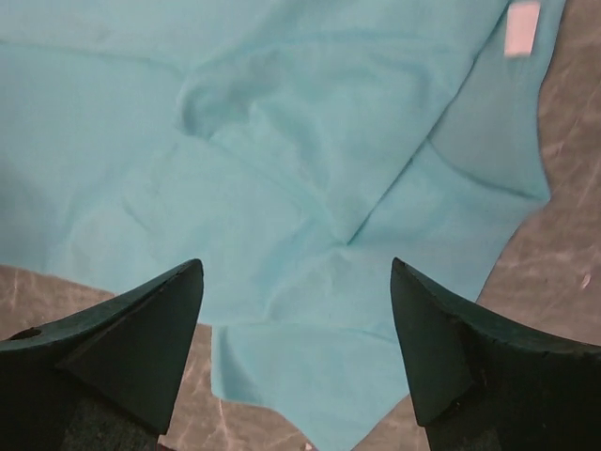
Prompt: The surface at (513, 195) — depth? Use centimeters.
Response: ~22.3 centimeters.

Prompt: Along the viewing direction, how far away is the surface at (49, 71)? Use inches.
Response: ~12.4 inches.

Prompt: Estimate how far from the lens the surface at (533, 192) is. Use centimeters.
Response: ~21.9 centimeters.

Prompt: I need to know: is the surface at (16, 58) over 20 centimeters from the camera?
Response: Yes.

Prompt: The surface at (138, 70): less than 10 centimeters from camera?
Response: No.

